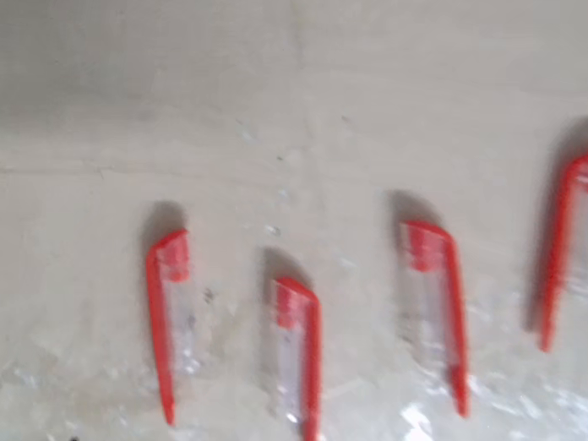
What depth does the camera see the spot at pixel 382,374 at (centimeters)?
I'd estimate 17.0 centimeters.

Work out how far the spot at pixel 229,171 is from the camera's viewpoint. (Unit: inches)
The depth is 6.0 inches.

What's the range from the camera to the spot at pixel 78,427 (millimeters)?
About 163 millimeters.

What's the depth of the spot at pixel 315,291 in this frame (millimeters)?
It's roughly 163 millimeters from the lens.

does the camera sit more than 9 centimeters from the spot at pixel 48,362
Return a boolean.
true

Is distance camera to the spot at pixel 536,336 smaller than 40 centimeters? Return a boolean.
true

